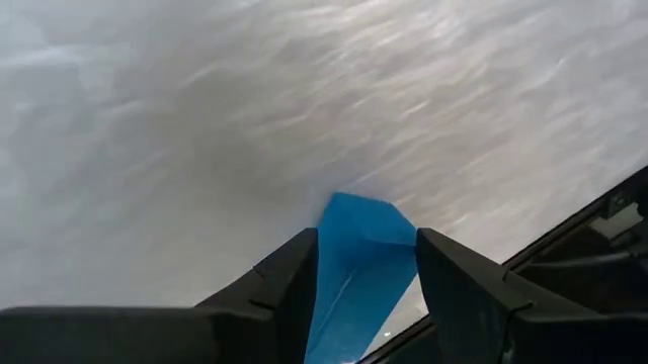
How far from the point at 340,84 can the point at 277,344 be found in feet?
0.252

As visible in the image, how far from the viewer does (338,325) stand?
0.119 m

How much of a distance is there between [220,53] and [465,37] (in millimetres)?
81

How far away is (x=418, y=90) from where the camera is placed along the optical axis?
0.116 meters

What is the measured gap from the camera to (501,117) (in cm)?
13.9

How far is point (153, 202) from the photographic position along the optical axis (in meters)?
0.103

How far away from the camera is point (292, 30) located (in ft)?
0.296

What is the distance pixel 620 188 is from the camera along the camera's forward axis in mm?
213

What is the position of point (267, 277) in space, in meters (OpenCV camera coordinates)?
(-0.013, 0.020, 0.069)

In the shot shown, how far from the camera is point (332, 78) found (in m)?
0.102

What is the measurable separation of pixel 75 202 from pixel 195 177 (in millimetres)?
34

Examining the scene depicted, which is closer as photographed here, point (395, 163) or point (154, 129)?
point (154, 129)

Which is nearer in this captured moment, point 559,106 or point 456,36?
point 456,36

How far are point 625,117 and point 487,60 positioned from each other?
11.3 cm

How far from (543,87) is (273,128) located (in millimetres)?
116

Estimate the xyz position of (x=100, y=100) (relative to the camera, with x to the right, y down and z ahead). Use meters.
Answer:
(-0.058, -0.022, 0.083)

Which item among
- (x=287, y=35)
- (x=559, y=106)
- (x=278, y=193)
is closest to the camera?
(x=287, y=35)

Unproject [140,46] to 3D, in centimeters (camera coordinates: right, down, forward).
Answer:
(-4.6, -3.4, 8.0)

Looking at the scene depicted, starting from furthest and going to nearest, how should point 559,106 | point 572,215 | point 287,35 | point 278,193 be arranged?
1. point 572,215
2. point 559,106
3. point 278,193
4. point 287,35

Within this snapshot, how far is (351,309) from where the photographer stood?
0.117 meters

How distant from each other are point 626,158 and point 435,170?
0.146m

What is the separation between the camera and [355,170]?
12.5 centimetres

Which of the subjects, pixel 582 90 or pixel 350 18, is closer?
pixel 350 18
